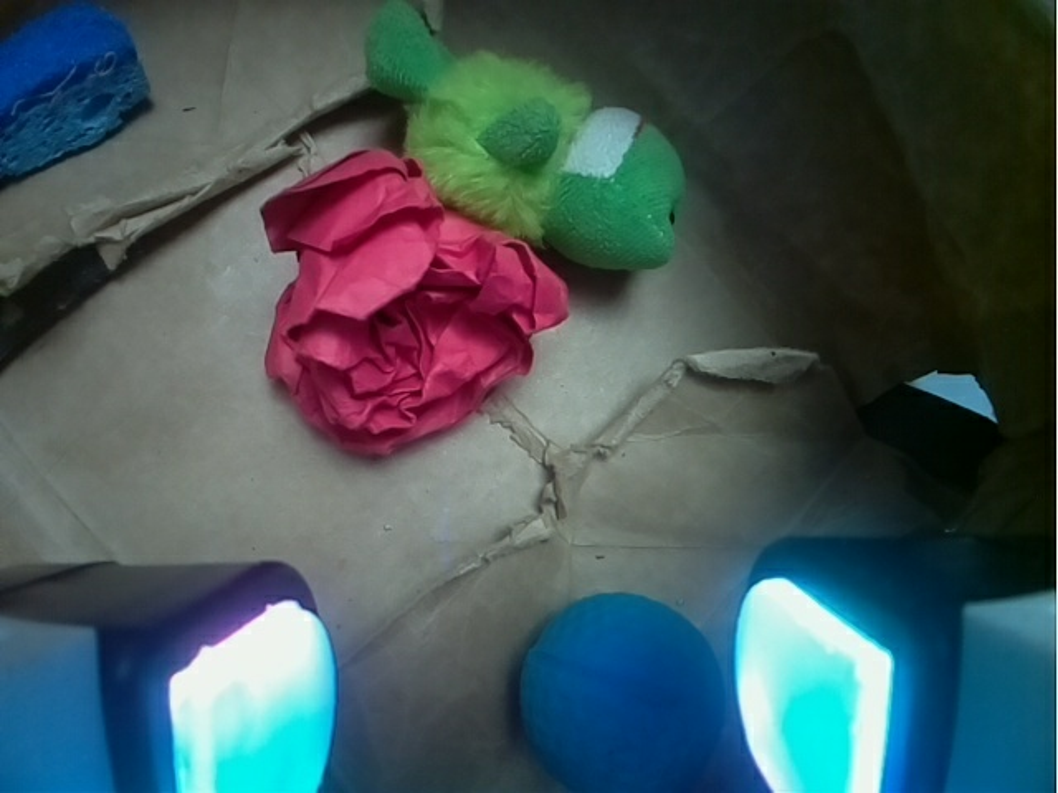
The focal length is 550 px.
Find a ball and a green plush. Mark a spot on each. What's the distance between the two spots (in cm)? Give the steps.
Ball: pixel (622, 694), depth: about 9.8 cm
Green plush: pixel (546, 157), depth: about 10.5 cm
Offset across the image: about 10.2 cm
Depth offset = 10.5 - 9.8 = 0.7 cm
Straight-line distance = sqrt(offset across the image^2 + depth offset^2) = sqrt(10.2^2 + 0.7^2) = 10.2 cm
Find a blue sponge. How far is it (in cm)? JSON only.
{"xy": [65, 85], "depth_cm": 10.4}
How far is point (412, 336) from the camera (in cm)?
10.1
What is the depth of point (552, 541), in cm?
12.5
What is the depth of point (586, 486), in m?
0.126
